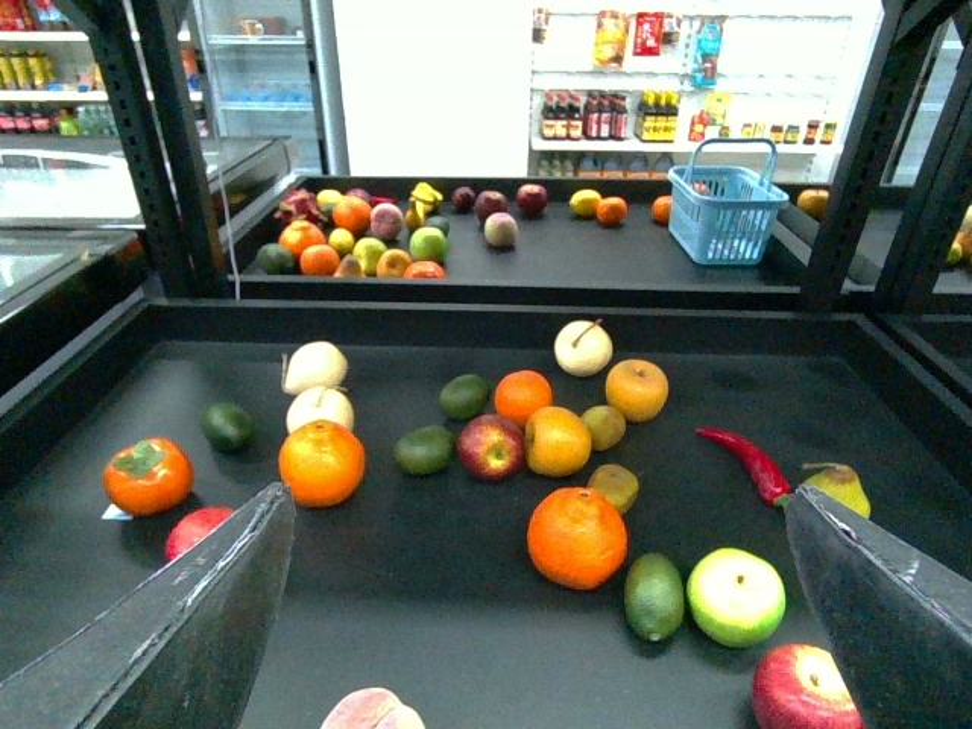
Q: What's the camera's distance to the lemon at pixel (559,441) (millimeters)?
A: Approx. 701 mm
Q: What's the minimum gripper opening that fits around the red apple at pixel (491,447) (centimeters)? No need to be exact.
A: Approx. 8 cm
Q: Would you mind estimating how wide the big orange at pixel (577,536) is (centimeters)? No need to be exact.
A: Approx. 9 cm
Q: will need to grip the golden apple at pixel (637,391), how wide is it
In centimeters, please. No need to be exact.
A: Approx. 9 cm
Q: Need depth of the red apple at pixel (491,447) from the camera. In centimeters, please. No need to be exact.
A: Approx. 69 cm
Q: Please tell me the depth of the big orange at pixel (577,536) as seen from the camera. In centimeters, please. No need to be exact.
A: Approx. 56 cm
